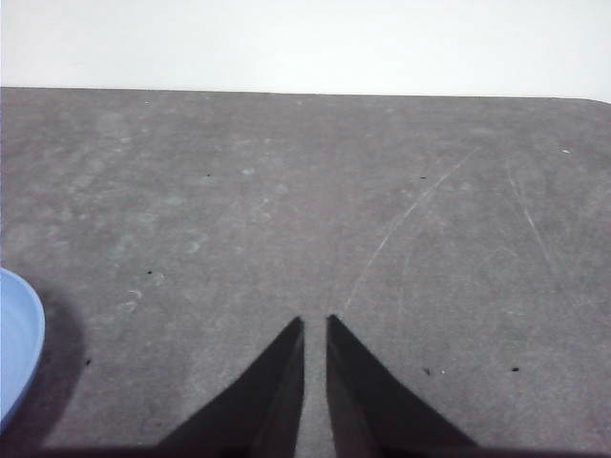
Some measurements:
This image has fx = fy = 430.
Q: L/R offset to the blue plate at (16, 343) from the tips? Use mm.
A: Left 173mm
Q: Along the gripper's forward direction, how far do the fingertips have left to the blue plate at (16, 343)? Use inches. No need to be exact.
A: 4in
